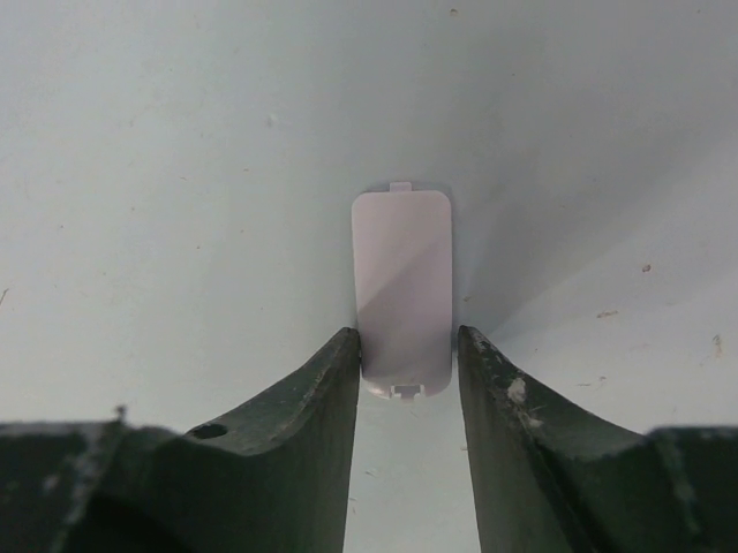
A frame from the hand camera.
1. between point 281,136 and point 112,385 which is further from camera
point 112,385
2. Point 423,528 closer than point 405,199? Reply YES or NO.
NO
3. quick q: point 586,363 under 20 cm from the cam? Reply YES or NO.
YES
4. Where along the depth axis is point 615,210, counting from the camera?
13.4 cm
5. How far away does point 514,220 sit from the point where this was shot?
13.8 cm
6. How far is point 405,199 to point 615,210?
5.9 cm
